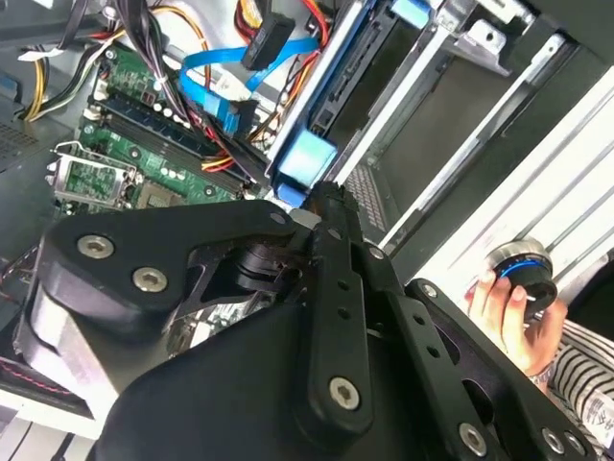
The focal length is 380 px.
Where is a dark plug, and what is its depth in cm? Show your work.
Location: (269, 38)
Edge pixels: (254, 36), (280, 49)
Apparent size = sqrt((280 - 254)^2 + (49 - 36)^2) = 29 px
Real size: about 1.2 cm
Distance = focal length * real size / apparent size = 380 * 1.2 / 29 = 15.7 cm
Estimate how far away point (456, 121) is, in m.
0.238
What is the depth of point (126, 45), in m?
0.312
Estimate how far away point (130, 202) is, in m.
0.379
